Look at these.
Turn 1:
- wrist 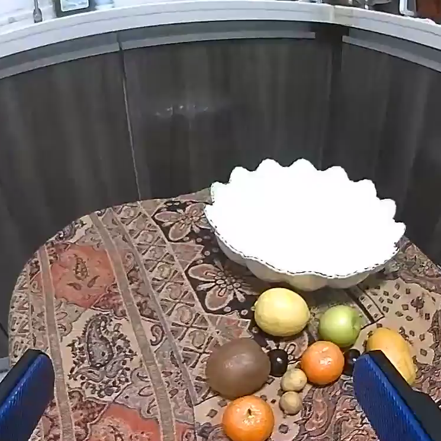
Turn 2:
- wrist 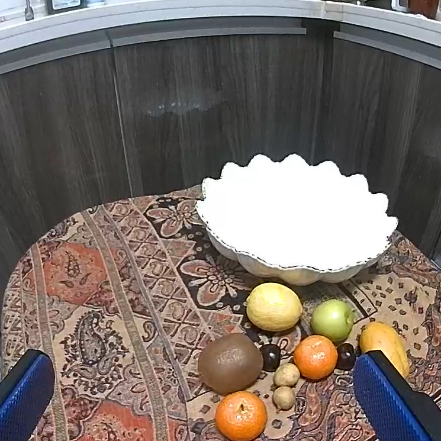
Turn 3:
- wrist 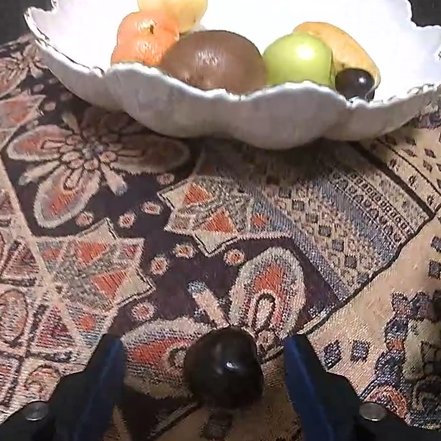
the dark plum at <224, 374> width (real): 2.7 centimeters
